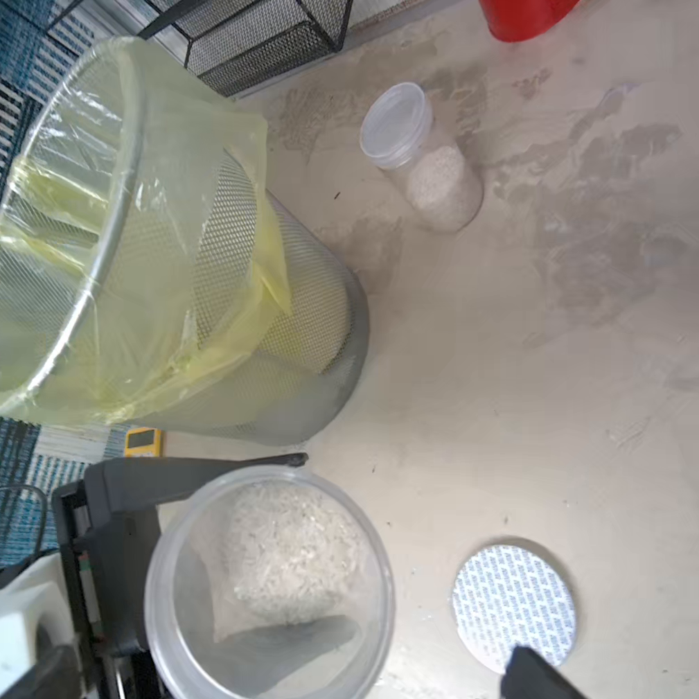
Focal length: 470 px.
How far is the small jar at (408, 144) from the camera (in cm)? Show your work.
Actual span ≈ 12.4 cm
Opposite edges: (379, 98), (461, 228)
Span in the image = √((461 − 379)² + (228 − 98)²) = 154 px
Distance from the camera = focal length × actual span / span in the image = 470 × 12.4 / 154 = 37.8 cm
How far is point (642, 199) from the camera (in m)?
0.338
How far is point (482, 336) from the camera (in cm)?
39.7
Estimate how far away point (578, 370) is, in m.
0.343
